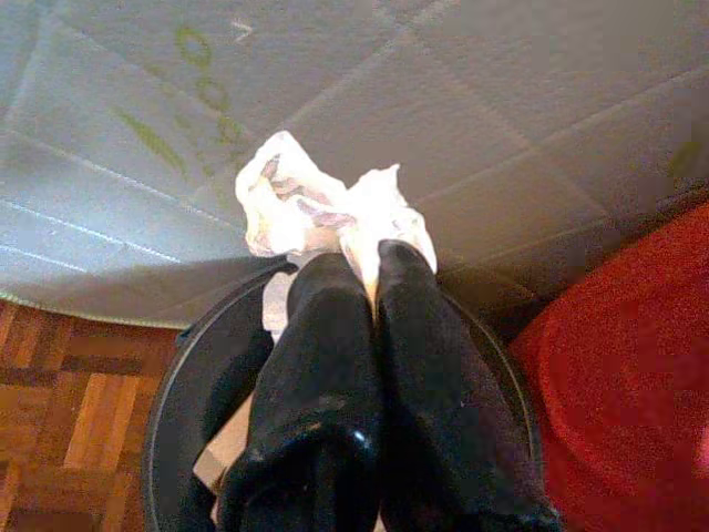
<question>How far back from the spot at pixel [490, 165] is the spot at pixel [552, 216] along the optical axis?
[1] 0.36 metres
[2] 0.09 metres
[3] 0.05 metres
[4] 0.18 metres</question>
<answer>3</answer>
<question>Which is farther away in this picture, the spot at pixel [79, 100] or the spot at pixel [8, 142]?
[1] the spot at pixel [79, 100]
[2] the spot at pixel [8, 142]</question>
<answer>2</answer>
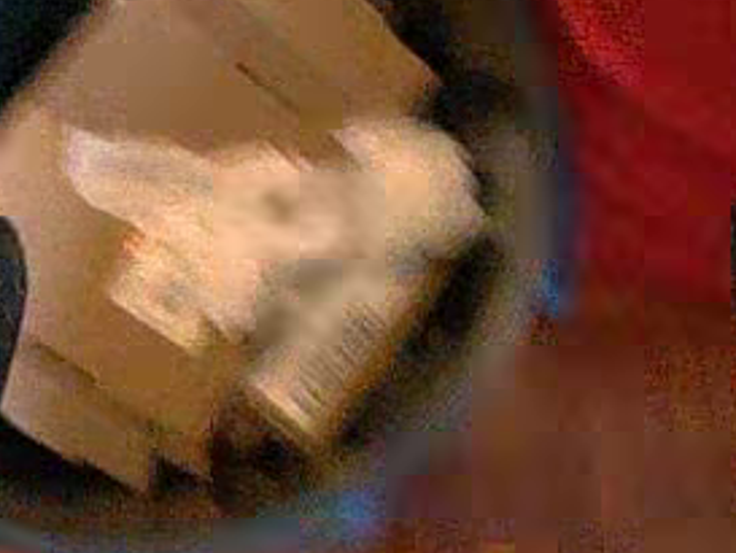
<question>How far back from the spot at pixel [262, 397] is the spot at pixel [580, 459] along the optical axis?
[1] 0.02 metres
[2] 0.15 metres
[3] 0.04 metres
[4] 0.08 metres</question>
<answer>2</answer>
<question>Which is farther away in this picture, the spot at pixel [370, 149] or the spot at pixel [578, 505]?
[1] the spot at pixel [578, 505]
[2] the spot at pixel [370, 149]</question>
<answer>1</answer>
